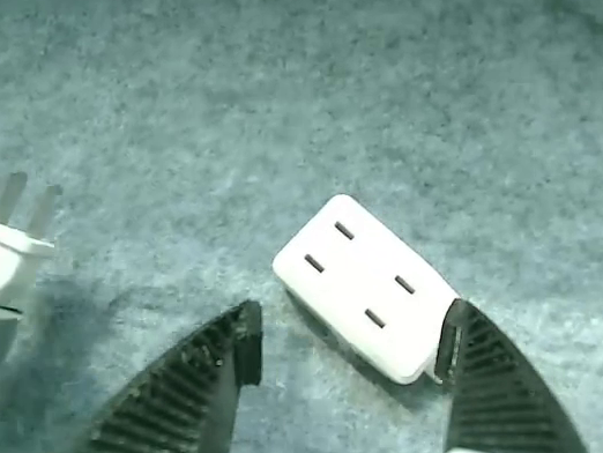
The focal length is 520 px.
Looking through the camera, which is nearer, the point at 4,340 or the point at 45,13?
the point at 4,340

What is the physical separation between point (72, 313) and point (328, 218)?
3.41 inches

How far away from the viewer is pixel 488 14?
182 millimetres

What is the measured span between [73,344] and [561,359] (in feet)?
0.475

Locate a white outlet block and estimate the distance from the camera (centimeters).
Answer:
(370,289), 13.8 centimeters

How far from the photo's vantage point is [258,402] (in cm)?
15.3

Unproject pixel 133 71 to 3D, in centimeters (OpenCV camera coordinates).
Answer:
(-6.0, -5.6, 18.6)

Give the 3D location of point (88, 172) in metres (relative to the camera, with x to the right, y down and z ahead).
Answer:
(-0.072, -0.018, 0.177)

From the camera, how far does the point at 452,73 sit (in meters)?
0.177

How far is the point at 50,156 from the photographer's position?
0.180m

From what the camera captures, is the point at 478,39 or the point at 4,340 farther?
the point at 478,39

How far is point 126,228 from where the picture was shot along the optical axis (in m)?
0.170

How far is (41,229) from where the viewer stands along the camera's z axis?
17.0 cm

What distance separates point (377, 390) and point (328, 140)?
8.0 centimetres

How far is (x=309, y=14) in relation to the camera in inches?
7.37

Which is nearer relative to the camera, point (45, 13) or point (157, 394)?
point (157, 394)

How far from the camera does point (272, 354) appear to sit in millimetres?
156

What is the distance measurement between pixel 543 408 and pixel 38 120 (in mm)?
177
